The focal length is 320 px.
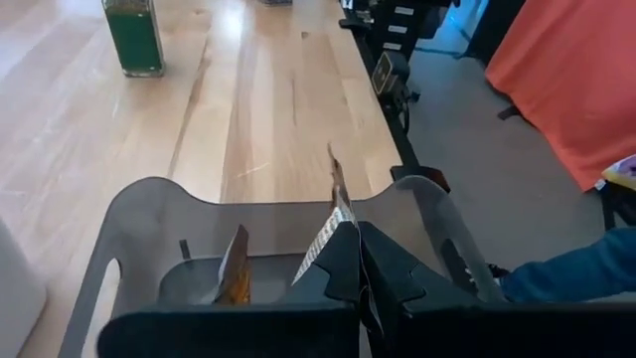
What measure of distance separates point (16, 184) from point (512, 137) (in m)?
2.19

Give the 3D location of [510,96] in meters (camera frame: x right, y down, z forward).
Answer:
(1.326, -0.597, 2.233)

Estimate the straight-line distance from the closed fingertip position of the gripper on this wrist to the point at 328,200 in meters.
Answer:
0.19

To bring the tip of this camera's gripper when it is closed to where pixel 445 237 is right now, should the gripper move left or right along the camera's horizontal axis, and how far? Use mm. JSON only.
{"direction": "right", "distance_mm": 104}

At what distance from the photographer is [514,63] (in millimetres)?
2171

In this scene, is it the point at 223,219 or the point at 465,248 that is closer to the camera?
the point at 223,219

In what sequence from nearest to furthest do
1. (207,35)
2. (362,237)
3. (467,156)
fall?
(362,237) → (207,35) → (467,156)

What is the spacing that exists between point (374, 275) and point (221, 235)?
19.8 centimetres

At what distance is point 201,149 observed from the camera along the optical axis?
0.31 metres

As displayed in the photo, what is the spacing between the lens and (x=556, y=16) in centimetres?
186.3

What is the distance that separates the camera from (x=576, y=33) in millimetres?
1741

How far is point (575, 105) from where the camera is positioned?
5.714ft

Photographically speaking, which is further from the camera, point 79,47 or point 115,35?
point 79,47

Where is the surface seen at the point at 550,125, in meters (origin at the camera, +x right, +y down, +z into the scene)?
(1.371, -0.338, 1.905)

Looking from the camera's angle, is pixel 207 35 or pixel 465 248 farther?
pixel 207 35

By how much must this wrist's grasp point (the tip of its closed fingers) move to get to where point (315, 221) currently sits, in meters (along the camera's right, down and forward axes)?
(-0.015, 0.014, 0.168)

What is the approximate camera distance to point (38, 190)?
0.806 ft

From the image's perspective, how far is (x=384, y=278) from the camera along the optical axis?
0.224ft

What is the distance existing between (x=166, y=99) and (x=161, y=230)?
0.556 ft

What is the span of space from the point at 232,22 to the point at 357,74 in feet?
0.72

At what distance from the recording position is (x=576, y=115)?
1.73 m

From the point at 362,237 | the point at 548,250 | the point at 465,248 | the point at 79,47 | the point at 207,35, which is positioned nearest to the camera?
the point at 362,237

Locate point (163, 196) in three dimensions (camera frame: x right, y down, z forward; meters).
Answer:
(-0.130, 0.012, 0.264)

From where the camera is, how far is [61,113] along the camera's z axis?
11.96 inches

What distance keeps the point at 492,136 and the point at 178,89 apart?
76.25 inches

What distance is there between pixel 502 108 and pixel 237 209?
7.743 ft

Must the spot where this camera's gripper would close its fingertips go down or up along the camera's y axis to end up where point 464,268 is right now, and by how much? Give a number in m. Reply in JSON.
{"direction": "down", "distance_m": 0.054}
